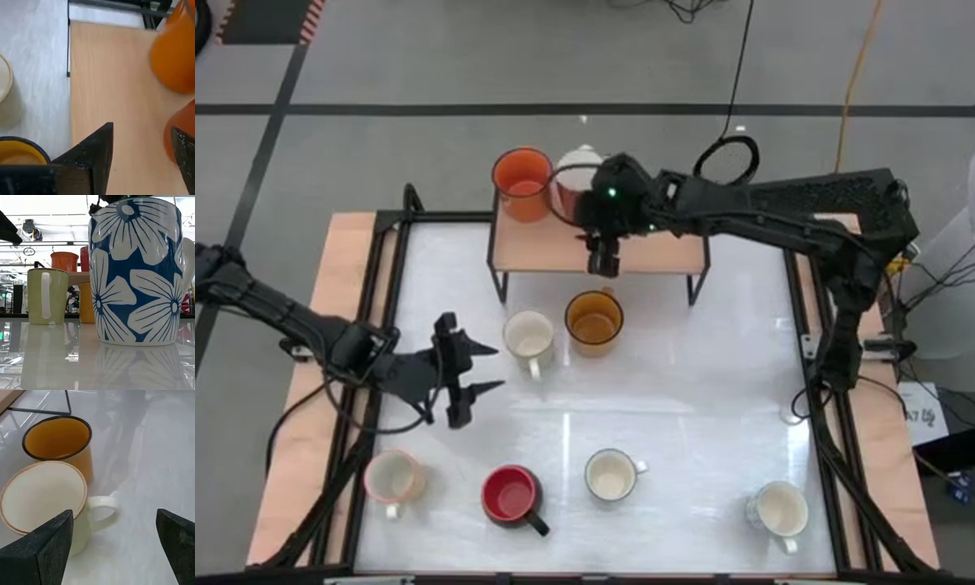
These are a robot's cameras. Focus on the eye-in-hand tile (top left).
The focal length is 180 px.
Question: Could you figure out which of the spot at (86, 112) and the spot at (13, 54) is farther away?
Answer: the spot at (13, 54)

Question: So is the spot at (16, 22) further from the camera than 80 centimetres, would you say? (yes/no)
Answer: no

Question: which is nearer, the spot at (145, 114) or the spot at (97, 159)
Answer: the spot at (97, 159)

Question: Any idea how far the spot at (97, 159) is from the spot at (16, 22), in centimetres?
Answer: 40.9 centimetres

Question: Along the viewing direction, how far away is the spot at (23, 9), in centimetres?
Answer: 41.0 centimetres

